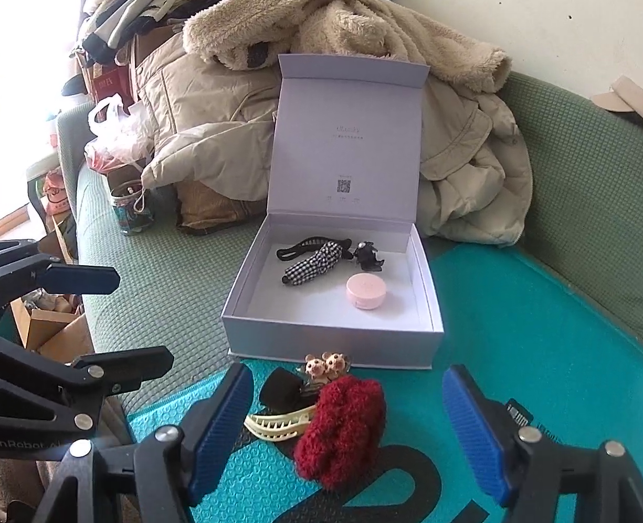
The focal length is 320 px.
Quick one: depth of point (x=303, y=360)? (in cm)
33.2 cm
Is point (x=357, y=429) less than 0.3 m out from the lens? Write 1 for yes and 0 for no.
1
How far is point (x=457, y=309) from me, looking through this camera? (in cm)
40.6 cm
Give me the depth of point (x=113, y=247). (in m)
0.495 m
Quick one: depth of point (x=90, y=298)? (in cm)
42.1 cm
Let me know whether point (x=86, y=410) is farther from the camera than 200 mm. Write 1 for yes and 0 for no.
0
